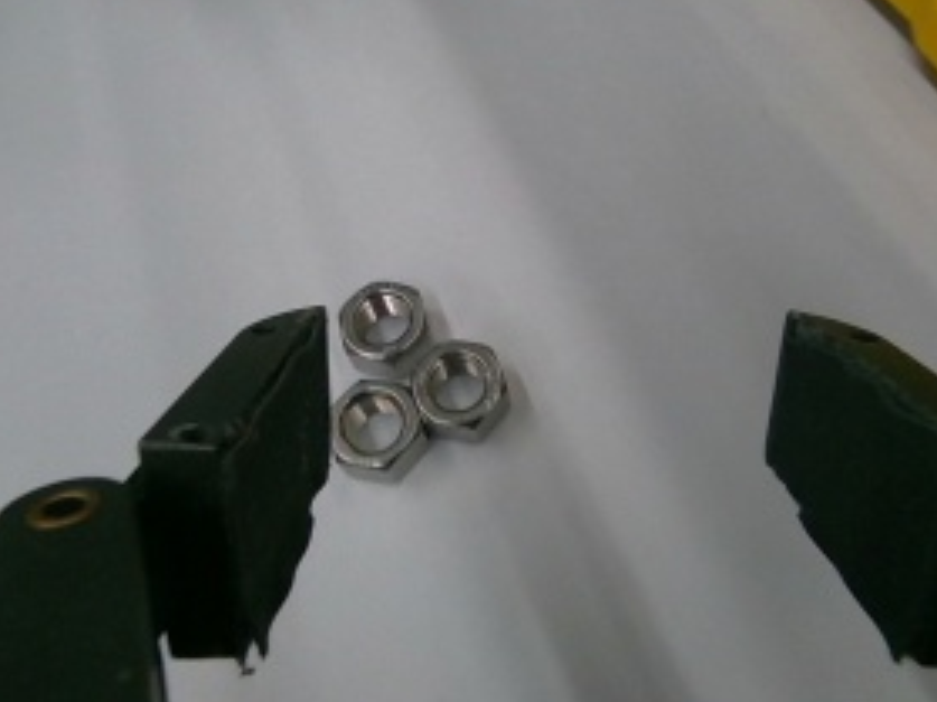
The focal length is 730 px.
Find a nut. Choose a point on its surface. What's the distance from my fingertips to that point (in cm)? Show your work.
Where the fingertips would meet: at (538, 345), depth ≈ 11.2 cm
Nut: at (377, 398), depth ≈ 17.0 cm
Forward = object depth − fingertip depth = 17.0 − 11.2 = 5.8 cm
Right of the fingertips ≈ -3.3 cm
Down from the fingertips ≈ 1.6 cm
Straight-line distance = √(forward² + right² + down²) = √(5.8² + (-3.3)² + 1.6²) = 6.9 cm
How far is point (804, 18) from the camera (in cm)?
23.0
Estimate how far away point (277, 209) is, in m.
0.215
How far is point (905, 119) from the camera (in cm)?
20.7
